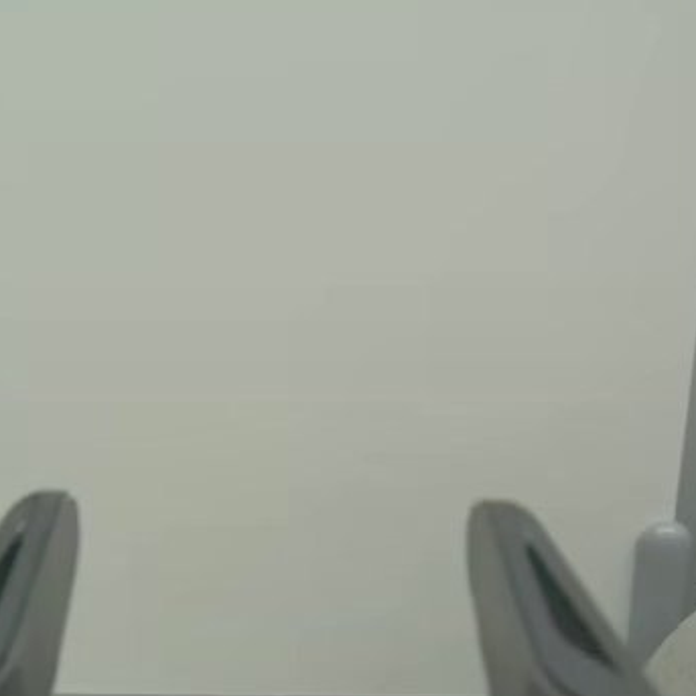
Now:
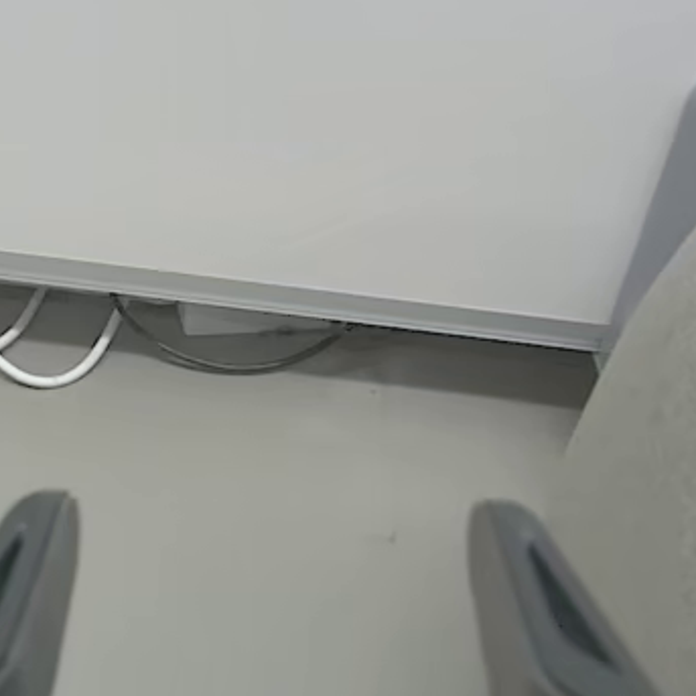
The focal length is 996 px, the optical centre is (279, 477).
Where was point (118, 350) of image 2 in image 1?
out of view
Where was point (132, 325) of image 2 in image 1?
out of view
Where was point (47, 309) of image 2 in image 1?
out of view
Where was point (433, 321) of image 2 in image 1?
out of view
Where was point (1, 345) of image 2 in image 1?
out of view
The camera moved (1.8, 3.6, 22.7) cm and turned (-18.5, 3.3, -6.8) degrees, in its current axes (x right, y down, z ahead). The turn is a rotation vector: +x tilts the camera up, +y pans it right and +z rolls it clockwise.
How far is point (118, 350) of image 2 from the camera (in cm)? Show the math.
Match in image 1: out of view, so can't triangulate
Estimated depth ~ 69.4 cm
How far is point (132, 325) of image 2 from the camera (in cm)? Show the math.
Match in image 1: out of view, so can't triangulate
Estimated depth ~ 69.5 cm
